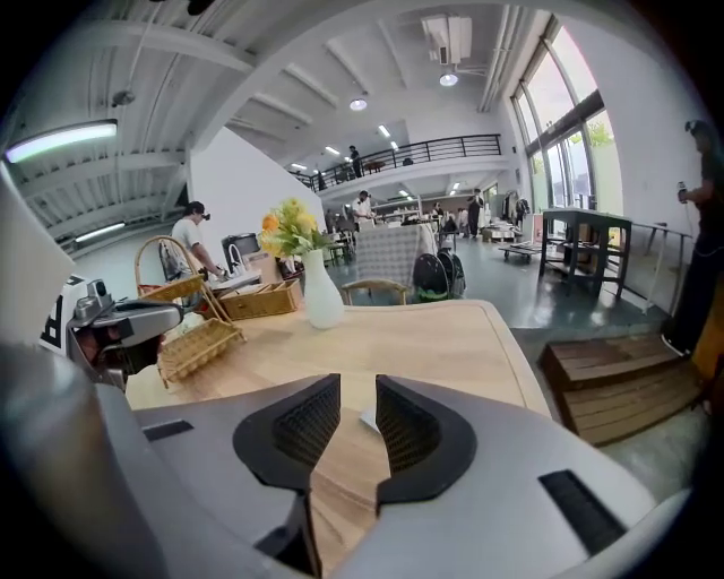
What distance is the point at (458, 295) from the camera at (m)? No need to be exact. Answer: 1.3
Which is the more distant of the point at (362, 262) and the point at (261, 308)? Answer: point at (362, 262)
I'm trying to tell which is farther from the camera, the point at (281, 262) or the point at (313, 235). Answer: point at (281, 262)
Need depth of the point at (250, 180) from the camera. I need it in m. No need to be exact. Answer: 2.7
Find the distance between the point at (281, 262) and the point at (261, 308). I need it in m. No need to be exact. Answer: 2.5
From where this photo was taken, how far away is the point at (257, 218) (m)? No need to be exact. Answer: 2.8
How far would I have to move to get from the point at (362, 262) to the point at (313, 235) in a straight line (m)? No need to be exact. Answer: 1.3
